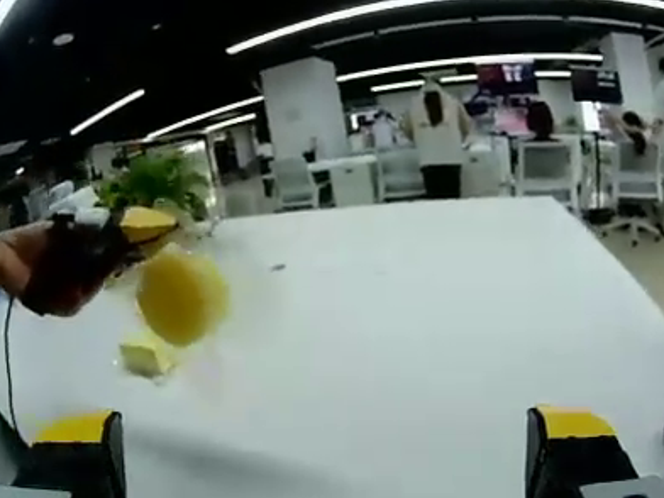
Which is nearer to us in this shot, the surface at (266, 446) or the surface at (180, 324)?
the surface at (180, 324)
Which is nearer to us in this shot, the surface at (464, 14) or the surface at (258, 234)?
the surface at (258, 234)
Which is nearer to us in this shot, the surface at (437, 166) or the surface at (239, 46)?
the surface at (437, 166)
need distance the surface at (266, 446) to the surface at (239, 46)
Report lengths in millimetres.
4727 millimeters
What's the camera's distance to the surface at (275, 495), in millimetres?
234 millimeters
I want to know how far the surface at (437, 166) is from the surface at (275, 495). Report lengths in millimetres.
2796 millimeters
Estimate, in the real 3D scene, the distance from the surface at (464, 14) to the surface at (258, 234). Report lengths in millimetres.
5019 millimeters
